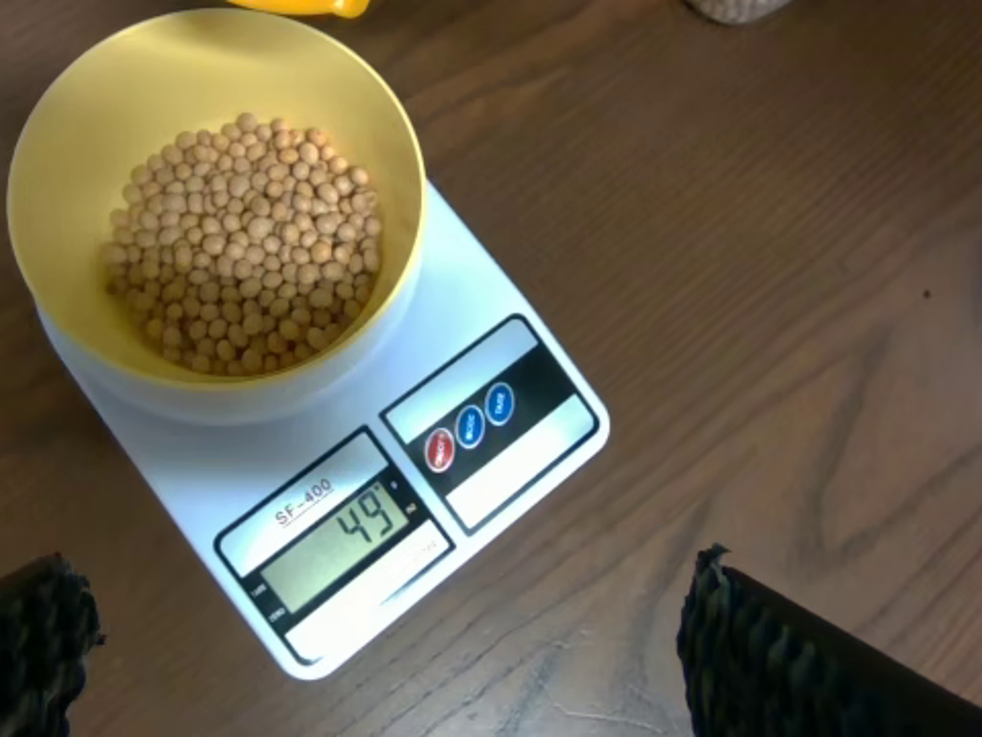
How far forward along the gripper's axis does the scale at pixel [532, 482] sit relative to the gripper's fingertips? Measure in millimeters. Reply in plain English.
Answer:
Something like 134 mm.
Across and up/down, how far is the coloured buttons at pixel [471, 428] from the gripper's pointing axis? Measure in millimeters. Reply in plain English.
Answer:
Move the gripper 29 mm right and 56 mm down.
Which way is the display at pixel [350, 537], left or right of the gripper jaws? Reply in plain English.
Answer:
Confirmed: left.
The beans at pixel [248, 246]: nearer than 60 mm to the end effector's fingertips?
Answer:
No
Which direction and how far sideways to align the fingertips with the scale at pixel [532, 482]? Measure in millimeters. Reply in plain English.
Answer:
About 52 mm right, I think.
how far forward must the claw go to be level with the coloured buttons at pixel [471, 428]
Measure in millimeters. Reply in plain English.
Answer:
Looks like 142 mm.
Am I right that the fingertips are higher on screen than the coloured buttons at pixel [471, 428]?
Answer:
No.
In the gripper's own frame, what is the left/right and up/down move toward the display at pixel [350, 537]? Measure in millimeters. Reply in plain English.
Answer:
The in-plane displacement from the gripper axis to the display at pixel [350, 537] amounts to 15 mm left and 85 mm down.
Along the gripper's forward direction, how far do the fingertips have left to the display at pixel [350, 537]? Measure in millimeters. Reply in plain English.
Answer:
115 mm or so.
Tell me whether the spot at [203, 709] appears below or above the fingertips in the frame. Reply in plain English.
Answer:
The spot at [203, 709] appears below the fingertips in the frame.
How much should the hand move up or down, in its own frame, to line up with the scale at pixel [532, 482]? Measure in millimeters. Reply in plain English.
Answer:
In gripper coordinates, the vertical correction needed to align with the scale at pixel [532, 482] is 75 mm down.
